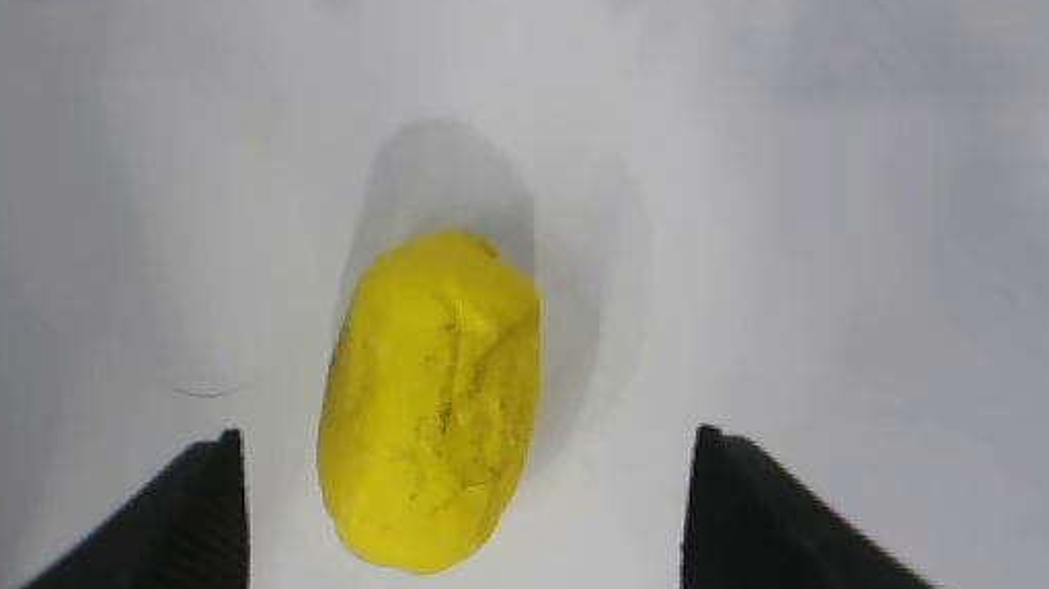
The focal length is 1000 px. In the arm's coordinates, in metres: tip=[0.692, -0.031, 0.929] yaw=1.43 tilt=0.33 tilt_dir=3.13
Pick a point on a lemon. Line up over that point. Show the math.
Lemon: pixel (432, 397)
Spot straight below the gripper: (473, 393)
Gap right in the picture ≈ -0.008 m
Gap up in the picture ≈ 0.000 m
Picture right, in the arm's axes = (cos(yaw), sin(yaw)) = (cos(1.43), sin(1.43)) = (0.140, 0.990)
Picture up, in the arm's axes = (-sin(yaw), cos(yaw)) = (-0.990, 0.140)
Move = gap right × picture right + gap up × picture up = -0.008 × (0.140, 0.990) + 0.000 × (-0.990, 0.140) = (-0.001, -0.008) m
Goal = tip + move = (0.692, -0.031) + (-0.001, -0.008) = (0.691, -0.039) m
Length of the move = √((-0.001)² + (-0.008)²) = 0.008 m
Already lined up (within 0.02 m)? 0.008 < 0.02, so yes
